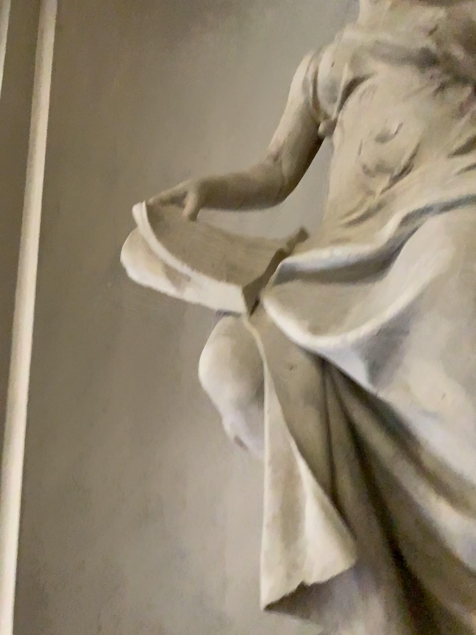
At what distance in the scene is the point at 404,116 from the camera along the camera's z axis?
173 cm

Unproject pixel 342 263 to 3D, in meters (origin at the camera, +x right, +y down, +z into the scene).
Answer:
(0.24, -0.12, 1.24)

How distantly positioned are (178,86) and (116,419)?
6.34 feet

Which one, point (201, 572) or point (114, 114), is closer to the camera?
point (201, 572)

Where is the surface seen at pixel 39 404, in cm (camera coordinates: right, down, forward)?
(-87, 39, 233)

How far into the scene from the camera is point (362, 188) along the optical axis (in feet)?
5.79

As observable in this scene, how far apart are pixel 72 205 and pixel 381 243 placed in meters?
1.92

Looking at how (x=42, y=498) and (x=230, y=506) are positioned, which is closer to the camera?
(x=42, y=498)

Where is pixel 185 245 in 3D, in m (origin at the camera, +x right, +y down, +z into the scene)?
(-0.16, -0.21, 1.56)

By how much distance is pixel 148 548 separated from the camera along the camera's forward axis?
7.84 ft

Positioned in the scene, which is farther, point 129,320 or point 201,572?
point 129,320

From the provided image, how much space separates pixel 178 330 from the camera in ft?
8.85

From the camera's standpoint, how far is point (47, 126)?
2684mm

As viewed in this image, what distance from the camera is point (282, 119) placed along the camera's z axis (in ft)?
7.40

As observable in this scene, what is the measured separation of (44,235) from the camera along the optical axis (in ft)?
8.29

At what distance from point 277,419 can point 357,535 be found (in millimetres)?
299

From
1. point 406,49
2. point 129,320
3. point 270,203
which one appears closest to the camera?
point 406,49

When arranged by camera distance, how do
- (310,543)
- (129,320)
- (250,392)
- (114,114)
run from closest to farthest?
(310,543)
(250,392)
(129,320)
(114,114)

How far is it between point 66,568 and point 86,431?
566 millimetres

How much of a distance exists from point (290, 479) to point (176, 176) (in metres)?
2.11

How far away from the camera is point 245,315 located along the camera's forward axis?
1387 mm

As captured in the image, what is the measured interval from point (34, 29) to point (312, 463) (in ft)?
9.52

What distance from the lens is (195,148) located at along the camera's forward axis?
9.77ft
